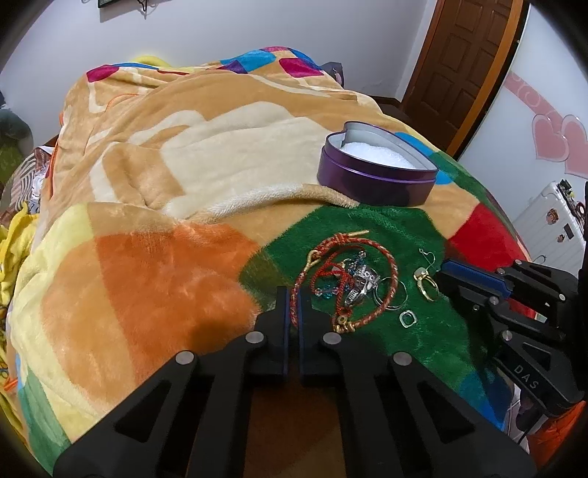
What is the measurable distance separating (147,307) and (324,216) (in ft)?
0.401

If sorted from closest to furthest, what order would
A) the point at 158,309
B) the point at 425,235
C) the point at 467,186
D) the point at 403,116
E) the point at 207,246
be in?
the point at 158,309
the point at 207,246
the point at 425,235
the point at 467,186
the point at 403,116

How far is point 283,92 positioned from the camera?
0.261 meters

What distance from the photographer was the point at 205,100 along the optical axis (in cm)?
21.9

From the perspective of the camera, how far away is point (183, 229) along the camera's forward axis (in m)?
0.129

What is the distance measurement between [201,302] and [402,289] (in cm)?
11.3

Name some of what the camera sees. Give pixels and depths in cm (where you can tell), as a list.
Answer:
- white case [551,220]
- red braided bracelet [389,261]
- brown door [462,65]
- blanket [155,184]: 15.7 cm

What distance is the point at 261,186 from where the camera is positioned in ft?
0.546

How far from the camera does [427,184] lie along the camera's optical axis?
0.522 ft

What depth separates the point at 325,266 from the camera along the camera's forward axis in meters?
0.131

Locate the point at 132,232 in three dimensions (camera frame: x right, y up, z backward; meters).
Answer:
(-0.095, 0.003, -0.107)

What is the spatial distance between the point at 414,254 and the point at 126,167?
0.253 metres

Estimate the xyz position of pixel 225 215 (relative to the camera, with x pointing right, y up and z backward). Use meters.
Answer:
(-0.046, 0.015, -0.145)

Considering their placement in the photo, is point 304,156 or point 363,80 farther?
point 363,80

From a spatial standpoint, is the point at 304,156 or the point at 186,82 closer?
the point at 304,156

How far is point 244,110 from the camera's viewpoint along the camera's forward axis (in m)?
0.228

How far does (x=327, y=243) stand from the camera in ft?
0.458

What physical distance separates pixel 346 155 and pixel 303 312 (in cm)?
10.8
